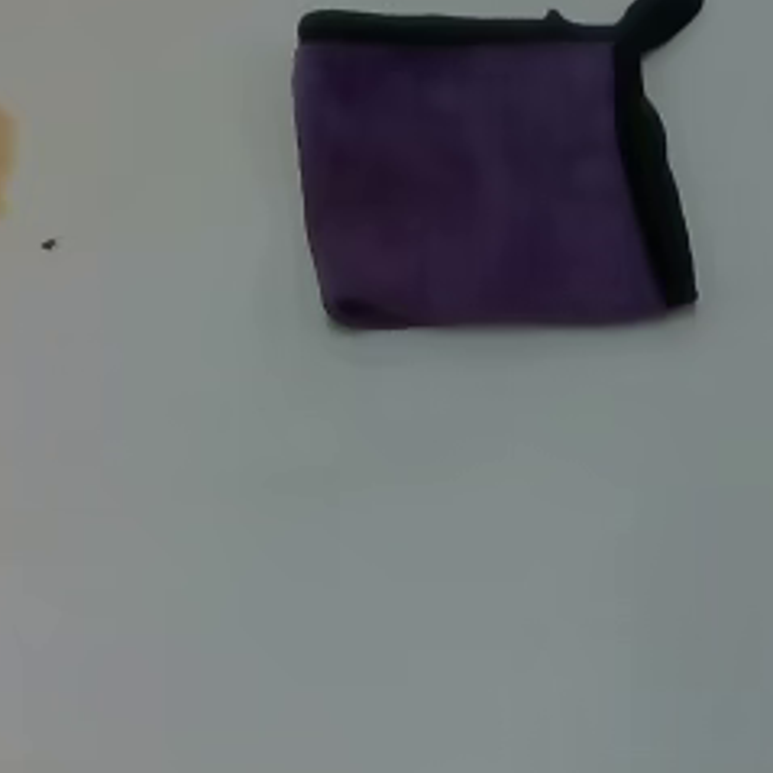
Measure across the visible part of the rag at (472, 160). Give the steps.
Physical size ≈ 11.0 cm
Edges: (302, 175), (663, 145)
Size in pixels = √((663 - 302)² + (175 - 145)²) = 362 px
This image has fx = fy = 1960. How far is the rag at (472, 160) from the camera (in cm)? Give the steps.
Depth = focal length × physical size / size in pixels = 1960 × 11.0 / 362 = 59.6 cm
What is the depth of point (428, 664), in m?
0.521
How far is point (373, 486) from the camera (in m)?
0.550
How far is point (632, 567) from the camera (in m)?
0.537
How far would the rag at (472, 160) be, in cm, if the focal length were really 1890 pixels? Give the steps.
Depth = focal length × physical size / size in pixels = 1890 × 11.0 / 362 = 57.4 cm
